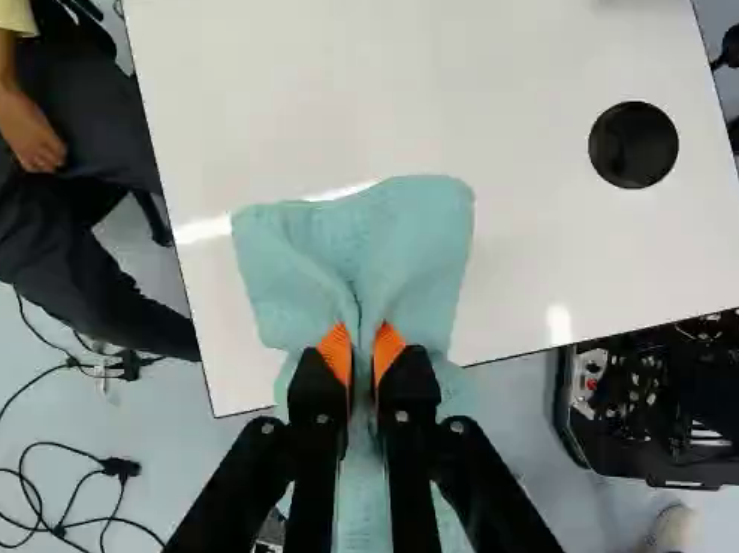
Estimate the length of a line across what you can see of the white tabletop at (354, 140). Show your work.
Physical span ≈ 58.7 cm
Edges: (163, 182), (708, 63)
Span in the image = √((708 − 163)² + (182 − 63)²) = 558 px
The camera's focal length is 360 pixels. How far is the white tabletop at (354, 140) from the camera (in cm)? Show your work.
Distance from the camera = focal length × physical span / span in the image = 360 × 58.7 / 558 = 37.9 cm
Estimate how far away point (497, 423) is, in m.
1.138
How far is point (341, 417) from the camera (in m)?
0.128
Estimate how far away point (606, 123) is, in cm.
36.0
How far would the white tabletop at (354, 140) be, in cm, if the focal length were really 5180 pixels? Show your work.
Distance from the camera = focal length × physical span / span in the image = 5180 × 58.7 / 558 = 544.9 cm
